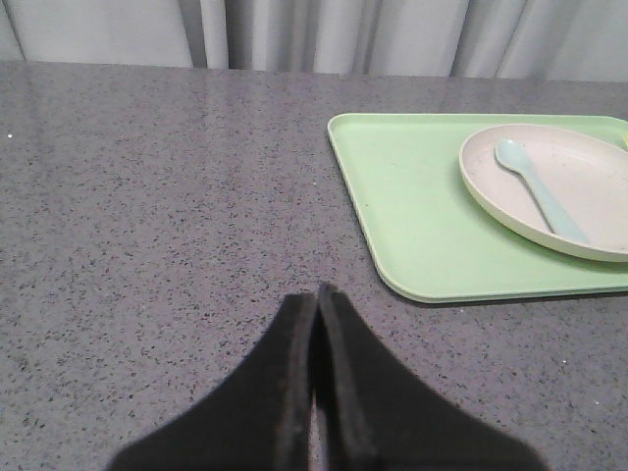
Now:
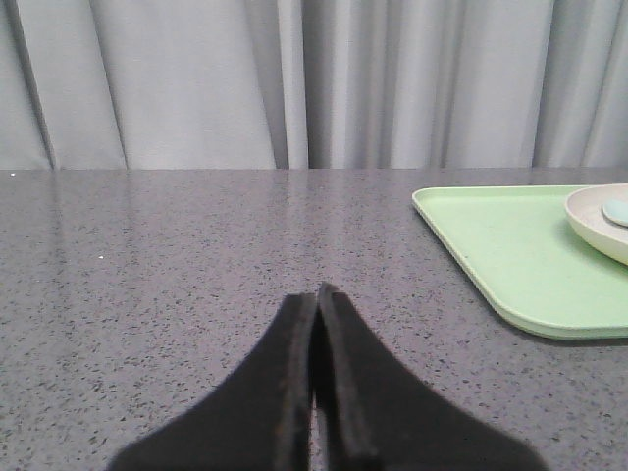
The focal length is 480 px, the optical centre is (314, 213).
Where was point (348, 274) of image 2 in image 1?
[258, 225]
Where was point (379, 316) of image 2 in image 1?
[281, 277]
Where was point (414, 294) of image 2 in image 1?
[315, 251]
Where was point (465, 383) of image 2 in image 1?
hidden
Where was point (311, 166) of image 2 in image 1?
[231, 65]
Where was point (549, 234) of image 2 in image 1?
[443, 175]
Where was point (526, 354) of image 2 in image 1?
[396, 317]
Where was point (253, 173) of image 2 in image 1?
[168, 72]
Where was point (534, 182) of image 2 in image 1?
[447, 99]
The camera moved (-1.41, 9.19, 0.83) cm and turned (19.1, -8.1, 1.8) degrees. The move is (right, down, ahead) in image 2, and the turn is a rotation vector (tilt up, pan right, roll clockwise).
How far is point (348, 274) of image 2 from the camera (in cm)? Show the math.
In image 1: (258, 225)
Lens distortion: small
Corrected for the turn = (258, 225) rotated by (-19.1, 8.1, -1.8) degrees = (328, 393)
Disparity in y = 393 - 274 = 119 px
Pixels from centre = 393 - 213 = 180 px
Depth = (focal length × move down - pixels from centre × move ahead) / disparity = (480 × 9.19 - 180 × 0.83) / 119 = (4411.2 - 149.4) / 119 = 4261.8 / 119 = 35.8 cm
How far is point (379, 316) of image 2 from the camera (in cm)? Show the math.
In image 1: (281, 277)
Lens distortion: small
Corrected for the turn = (281, 277) rotated by (-19.1, 8.1, -1.8) degrees = (355, 455)
Disparity in y = 455 - 316 = 139 px
Pixels from centre = 455 - 213 = 242 px
Depth = (focal length × move down - pixels from centre × move ahead) / disparity = (480 × 9.19 - 242 × 0.83) / 139 = (4411.2 - 200.86) / 139 = 4210.34 / 139 = 30.3 cm
